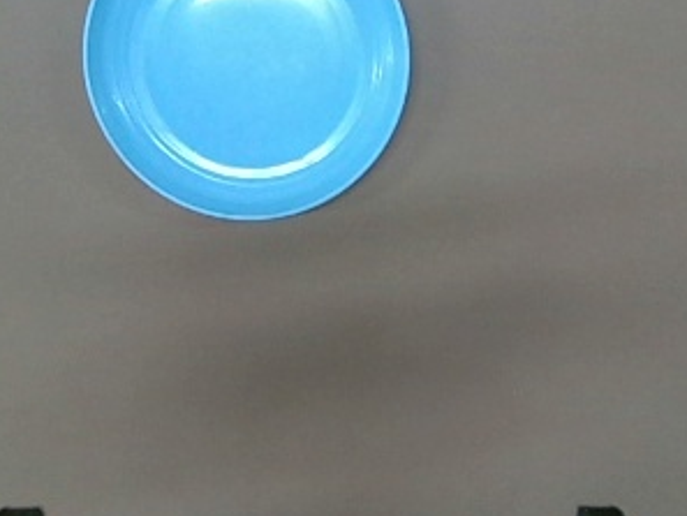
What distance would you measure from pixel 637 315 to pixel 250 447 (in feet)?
0.918

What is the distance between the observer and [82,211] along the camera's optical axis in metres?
0.590

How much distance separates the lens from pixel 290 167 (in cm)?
57.1

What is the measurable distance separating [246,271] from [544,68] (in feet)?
0.771

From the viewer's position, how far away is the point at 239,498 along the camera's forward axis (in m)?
0.646

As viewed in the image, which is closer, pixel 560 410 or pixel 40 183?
pixel 40 183

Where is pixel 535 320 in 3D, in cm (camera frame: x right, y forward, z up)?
(13.0, 60.7, -4.1)

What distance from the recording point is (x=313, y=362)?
61.7 cm

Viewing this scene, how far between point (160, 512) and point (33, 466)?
94 mm

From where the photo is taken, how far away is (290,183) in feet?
1.867

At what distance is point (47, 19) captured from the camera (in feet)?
1.827

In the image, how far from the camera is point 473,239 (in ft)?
1.940

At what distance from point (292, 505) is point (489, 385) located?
0.535 feet

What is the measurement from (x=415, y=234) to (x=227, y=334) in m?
0.143

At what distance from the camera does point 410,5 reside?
0.551m

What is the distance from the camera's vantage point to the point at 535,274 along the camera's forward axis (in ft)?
1.960

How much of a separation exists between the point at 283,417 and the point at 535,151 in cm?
24.9

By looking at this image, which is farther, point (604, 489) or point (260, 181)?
point (604, 489)

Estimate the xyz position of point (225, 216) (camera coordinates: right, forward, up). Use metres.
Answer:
(-0.074, 0.567, 0.027)

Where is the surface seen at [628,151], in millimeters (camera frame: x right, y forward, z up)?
(185, 574, 69)

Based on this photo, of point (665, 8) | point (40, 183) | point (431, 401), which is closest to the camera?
point (665, 8)

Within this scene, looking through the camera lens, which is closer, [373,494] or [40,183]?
[40,183]

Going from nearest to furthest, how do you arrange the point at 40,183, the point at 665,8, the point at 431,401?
the point at 665,8 < the point at 40,183 < the point at 431,401
